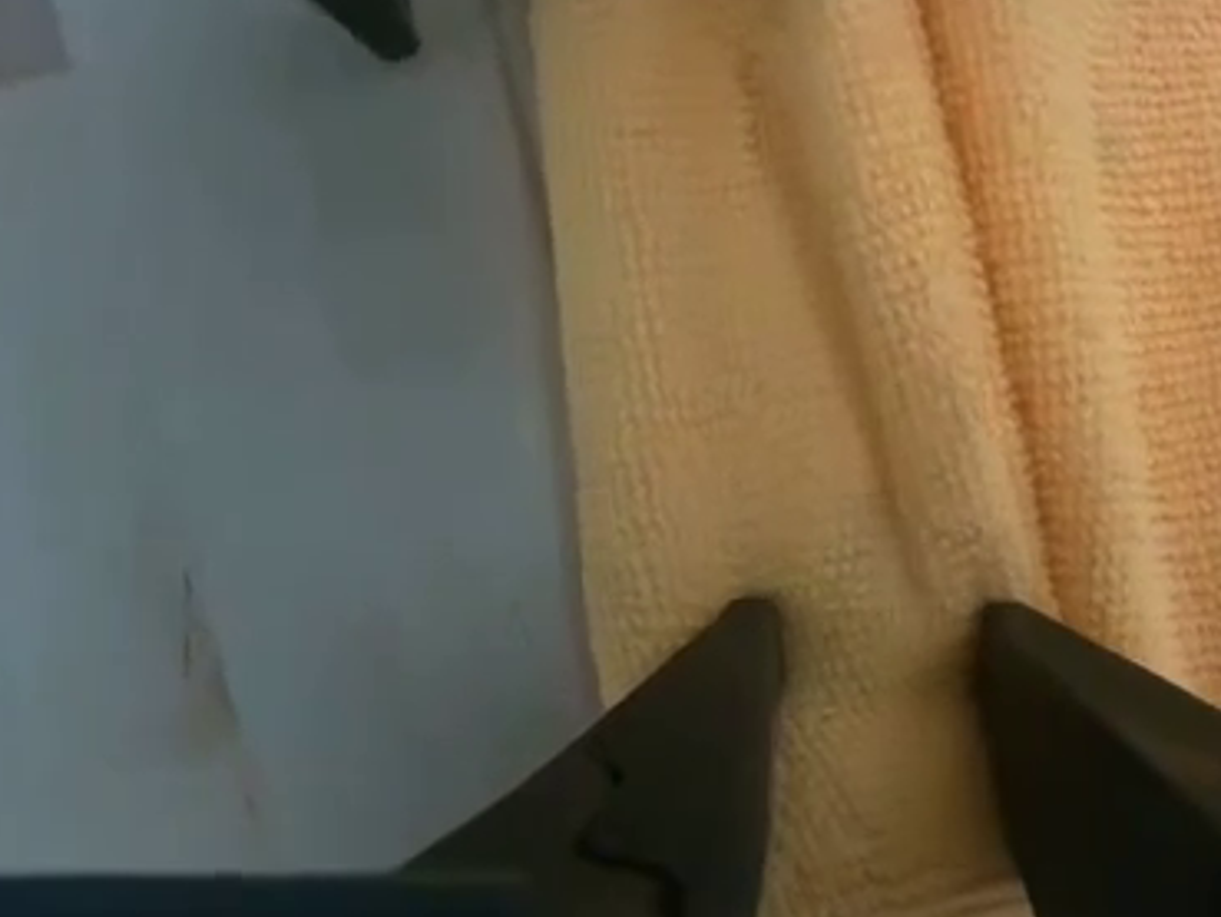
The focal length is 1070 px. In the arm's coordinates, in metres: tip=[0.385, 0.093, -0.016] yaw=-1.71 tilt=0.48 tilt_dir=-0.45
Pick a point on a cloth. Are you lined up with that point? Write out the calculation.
Cloth: at (1192, 216)
Where the gripper would land: (879, 640)
Gap right in the picture ≈ 0.039 m
Gap up in the picture ≈ 0.048 m
Picture right, in the arm's axes = (cos(yaw), sin(yaw)) = (cos(-1.71), sin(-1.71)) = (-0.139, -0.990)
Picture up, in the arm's axes = (-sin(yaw), cos(yaw)) = (0.990, -0.139)
Move = gap right × picture right + gap up × picture up = 0.039 × (-0.139, -0.990) + 0.048 × (0.990, -0.139) = (0.042, -0.045) m
Target = tip + move = (0.385, 0.093) + (0.042, -0.045) = (0.427, 0.048) m
Distance to move = √(0.042² + (-0.045)²) = 0.062 m
Lined up (within 0.02 m)? 0.062 ≥ 0.02, so no
